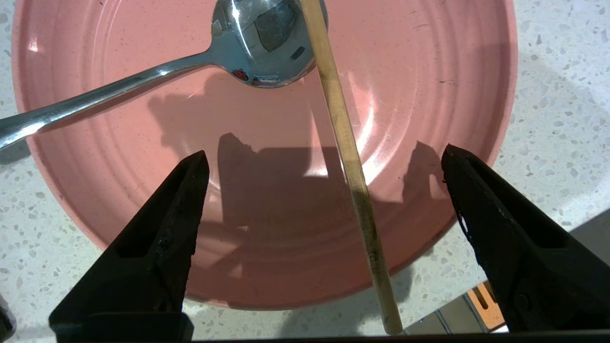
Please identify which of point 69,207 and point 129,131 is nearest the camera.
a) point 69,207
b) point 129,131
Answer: a
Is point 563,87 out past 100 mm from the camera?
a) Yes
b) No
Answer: a
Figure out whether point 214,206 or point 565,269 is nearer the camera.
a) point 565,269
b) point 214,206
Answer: a
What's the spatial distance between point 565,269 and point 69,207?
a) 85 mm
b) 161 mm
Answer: b
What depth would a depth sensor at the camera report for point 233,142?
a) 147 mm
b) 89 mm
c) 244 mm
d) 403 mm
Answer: a
